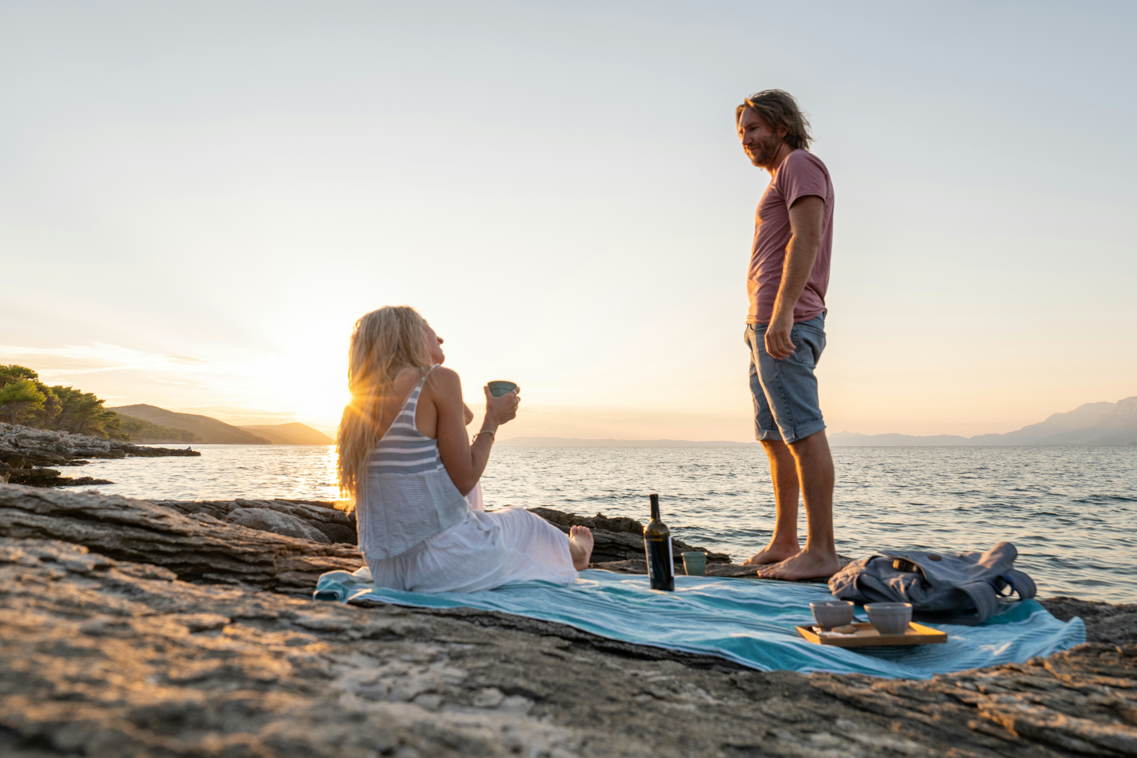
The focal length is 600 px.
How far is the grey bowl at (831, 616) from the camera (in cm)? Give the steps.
Edges: (810, 609), (854, 609)
True size ≈ 19.7 cm
Size in the image = 854 − 810 = 44 px
Distance = focal length × true size ÷ size in the image = 600 × 19.7 ÷ 44 = 268.6 cm
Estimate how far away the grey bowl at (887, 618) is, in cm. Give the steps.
Edges: (863, 607), (912, 607)
True size ≈ 21.1 cm
Size in the image = 912 − 863 = 49 px
Distance = focal length × true size ÷ size in the image = 600 × 21.1 ÷ 49 = 258.4 cm
